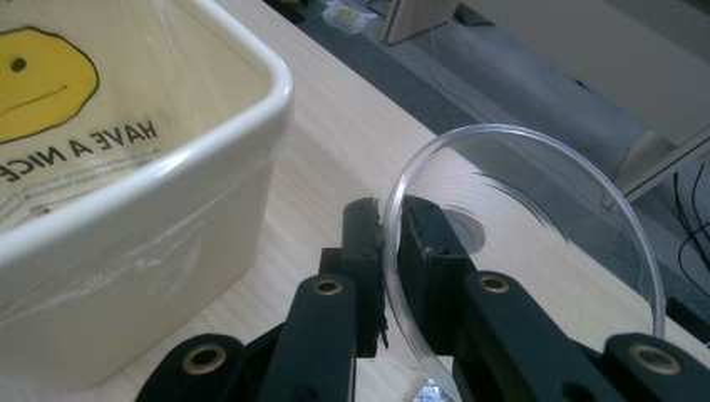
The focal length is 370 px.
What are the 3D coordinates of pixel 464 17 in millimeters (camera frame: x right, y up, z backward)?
(588, 978, -1932)

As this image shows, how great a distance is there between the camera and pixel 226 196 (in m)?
0.151

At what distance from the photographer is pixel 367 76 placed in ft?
4.756

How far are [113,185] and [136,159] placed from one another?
0.185 metres

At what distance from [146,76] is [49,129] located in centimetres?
6.8

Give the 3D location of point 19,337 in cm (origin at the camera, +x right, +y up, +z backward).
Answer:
(-10.7, -4.4, -11.6)

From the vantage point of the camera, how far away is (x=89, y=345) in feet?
0.508

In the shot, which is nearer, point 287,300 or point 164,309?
point 164,309

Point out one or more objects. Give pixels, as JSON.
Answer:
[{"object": "clear round lid", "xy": [536, 243]}]

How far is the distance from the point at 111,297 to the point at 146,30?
0.153 m

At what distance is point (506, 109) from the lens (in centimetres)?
157.1

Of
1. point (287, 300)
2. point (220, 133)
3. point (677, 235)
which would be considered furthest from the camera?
point (677, 235)

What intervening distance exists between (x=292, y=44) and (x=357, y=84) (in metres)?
0.091

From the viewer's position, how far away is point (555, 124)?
1607 millimetres

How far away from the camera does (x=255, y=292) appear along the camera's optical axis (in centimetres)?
24.8

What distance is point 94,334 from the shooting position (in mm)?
150

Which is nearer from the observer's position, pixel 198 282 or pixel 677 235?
pixel 198 282

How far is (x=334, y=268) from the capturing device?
0.275ft
